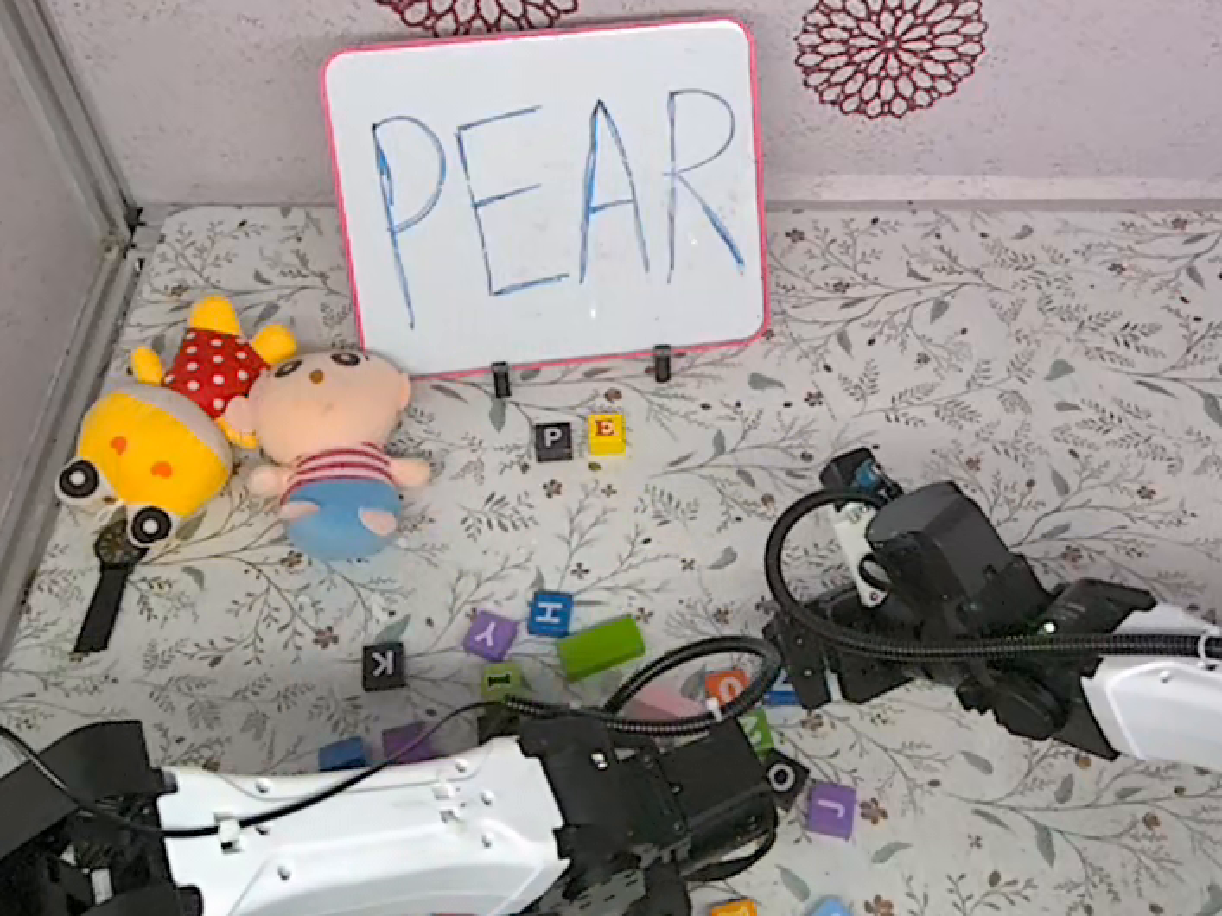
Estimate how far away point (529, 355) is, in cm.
109.5
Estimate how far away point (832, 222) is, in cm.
123.4
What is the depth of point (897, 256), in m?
1.206
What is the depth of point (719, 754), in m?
0.660
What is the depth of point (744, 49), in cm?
104.1
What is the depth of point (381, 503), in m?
0.967
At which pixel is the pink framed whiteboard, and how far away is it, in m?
(553, 194), 1.062 m
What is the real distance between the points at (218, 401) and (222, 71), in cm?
32.4
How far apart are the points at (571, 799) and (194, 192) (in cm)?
87.5
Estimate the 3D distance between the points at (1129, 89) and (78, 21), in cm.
93.4
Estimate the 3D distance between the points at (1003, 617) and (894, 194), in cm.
65.5
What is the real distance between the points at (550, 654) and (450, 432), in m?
0.222
